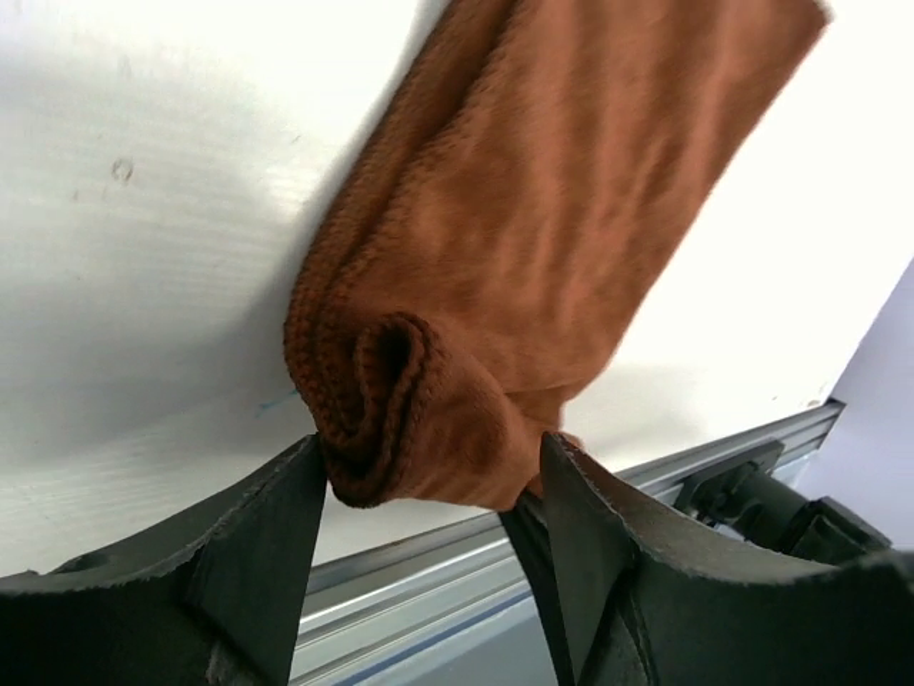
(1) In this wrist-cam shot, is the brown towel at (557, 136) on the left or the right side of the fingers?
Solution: right
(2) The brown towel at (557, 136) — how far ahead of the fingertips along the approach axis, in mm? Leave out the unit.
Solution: 83
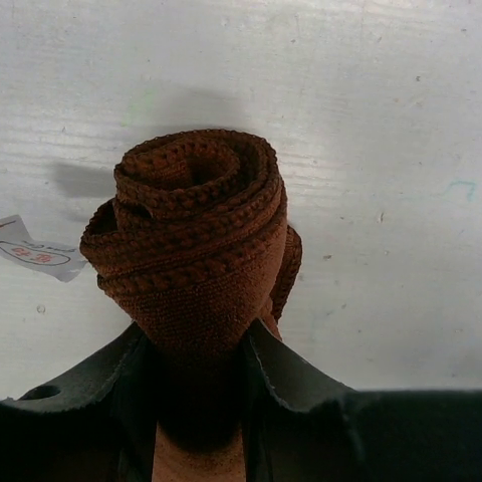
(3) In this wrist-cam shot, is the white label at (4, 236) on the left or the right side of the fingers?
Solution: left
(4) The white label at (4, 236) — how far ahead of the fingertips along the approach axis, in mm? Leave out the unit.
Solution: 30
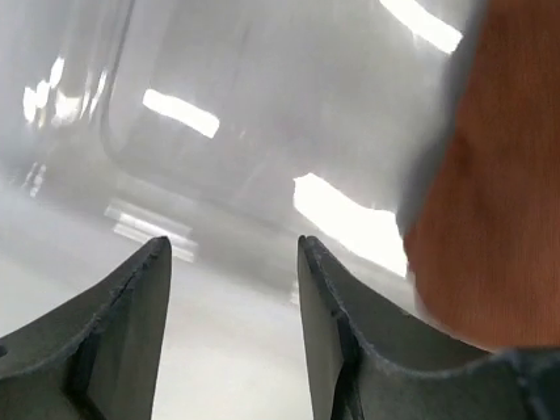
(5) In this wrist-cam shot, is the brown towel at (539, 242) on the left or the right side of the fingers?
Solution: right
